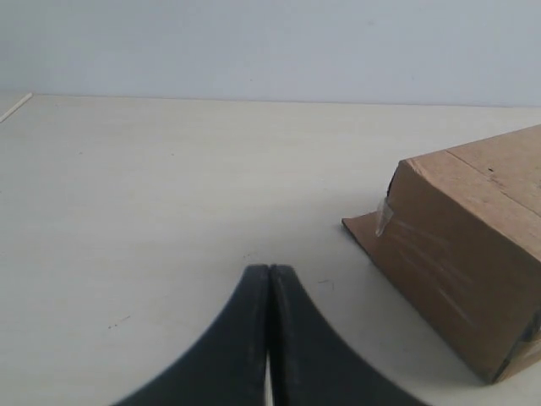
Input: the depth at the point at x=30, y=236?
Output: 393 millimetres
Input: The point at x=248, y=113 is how far from the camera?
Output: 636 millimetres
Input: Range to the point at x=234, y=346?
Output: 76 millimetres
Input: Camera distance of the point at x=26, y=383?
Output: 275 millimetres
Input: Need depth of the point at x=184, y=115 from the camera.
Output: 623 millimetres
